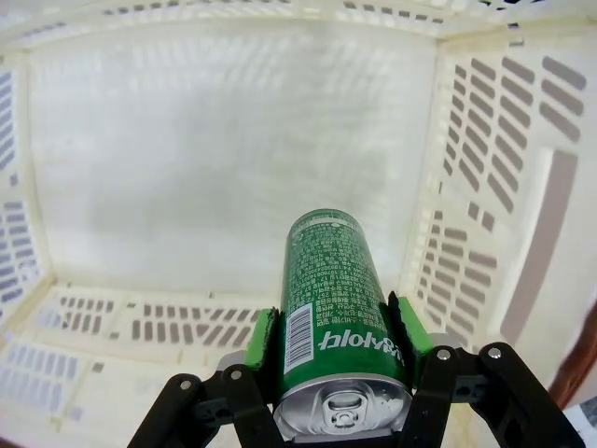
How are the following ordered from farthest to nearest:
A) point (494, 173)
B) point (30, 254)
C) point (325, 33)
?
point (30, 254) > point (325, 33) > point (494, 173)

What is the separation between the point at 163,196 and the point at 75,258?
0.403ft

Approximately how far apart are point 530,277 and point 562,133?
0.227 ft

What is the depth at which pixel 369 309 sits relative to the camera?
0.123 m

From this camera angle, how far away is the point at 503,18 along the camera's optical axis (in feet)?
0.403

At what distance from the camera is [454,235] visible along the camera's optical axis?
22.0cm

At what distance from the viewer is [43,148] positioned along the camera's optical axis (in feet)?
0.765

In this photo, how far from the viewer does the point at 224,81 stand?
0.228 m

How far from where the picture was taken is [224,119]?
0.240 metres

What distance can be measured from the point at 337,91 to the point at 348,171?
0.064 metres

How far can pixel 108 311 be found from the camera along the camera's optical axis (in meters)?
0.264

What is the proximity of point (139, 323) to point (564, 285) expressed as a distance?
0.290m

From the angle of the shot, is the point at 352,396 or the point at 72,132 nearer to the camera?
the point at 352,396

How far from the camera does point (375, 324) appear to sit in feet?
0.383

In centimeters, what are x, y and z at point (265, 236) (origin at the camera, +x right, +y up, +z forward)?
(-3.3, 0.3, 28.2)

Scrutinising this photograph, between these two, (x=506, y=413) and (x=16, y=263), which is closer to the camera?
(x=506, y=413)

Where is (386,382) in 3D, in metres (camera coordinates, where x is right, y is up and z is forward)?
(0.026, -0.044, 0.096)

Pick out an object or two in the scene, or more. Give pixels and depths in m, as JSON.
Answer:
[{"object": "Shopping basket", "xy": [486, 140], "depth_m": 0.177}, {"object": "green can", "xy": [330, 280], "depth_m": 0.136}]
